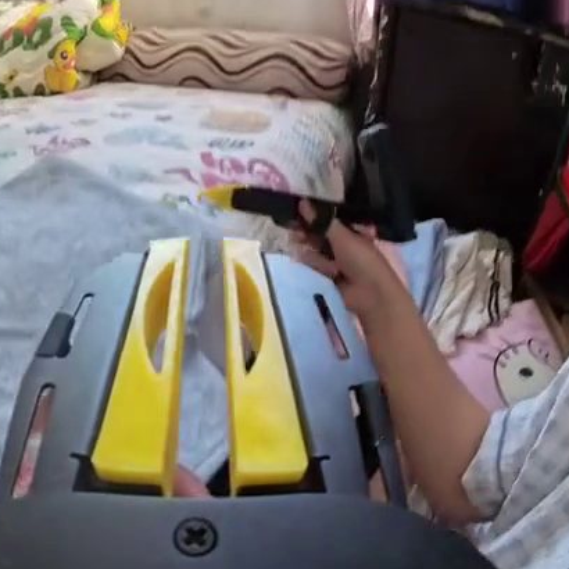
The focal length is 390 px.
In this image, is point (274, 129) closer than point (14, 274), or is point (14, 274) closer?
point (14, 274)

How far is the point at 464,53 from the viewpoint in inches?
38.15

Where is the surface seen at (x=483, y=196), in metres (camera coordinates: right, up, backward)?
(0.668, 0.266, -1.195)

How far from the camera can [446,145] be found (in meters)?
1.146

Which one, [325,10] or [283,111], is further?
[325,10]

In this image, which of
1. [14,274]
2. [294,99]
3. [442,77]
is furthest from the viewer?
[294,99]

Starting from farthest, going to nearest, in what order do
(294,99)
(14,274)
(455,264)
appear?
(294,99) > (455,264) > (14,274)

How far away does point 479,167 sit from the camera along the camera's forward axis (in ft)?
3.776

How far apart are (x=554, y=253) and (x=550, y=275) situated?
0.220 ft

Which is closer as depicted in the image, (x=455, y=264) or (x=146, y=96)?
(x=455, y=264)

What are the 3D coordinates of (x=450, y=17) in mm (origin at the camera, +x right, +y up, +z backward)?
(521, 736, -915)

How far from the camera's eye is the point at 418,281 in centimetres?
80.5

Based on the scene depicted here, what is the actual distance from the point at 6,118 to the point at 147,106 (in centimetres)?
44.6

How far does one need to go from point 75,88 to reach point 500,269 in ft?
5.467

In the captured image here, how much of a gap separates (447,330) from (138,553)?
0.788 metres

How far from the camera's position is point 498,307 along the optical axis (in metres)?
0.821

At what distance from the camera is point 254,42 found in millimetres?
1428

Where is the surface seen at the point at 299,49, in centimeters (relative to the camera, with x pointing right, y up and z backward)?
(9.3, 94.5, -140.4)

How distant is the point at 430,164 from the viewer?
3.914 feet

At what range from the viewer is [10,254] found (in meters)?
0.310

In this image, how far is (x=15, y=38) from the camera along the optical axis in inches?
44.60

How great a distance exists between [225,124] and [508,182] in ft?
3.005

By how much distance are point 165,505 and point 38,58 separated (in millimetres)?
1669
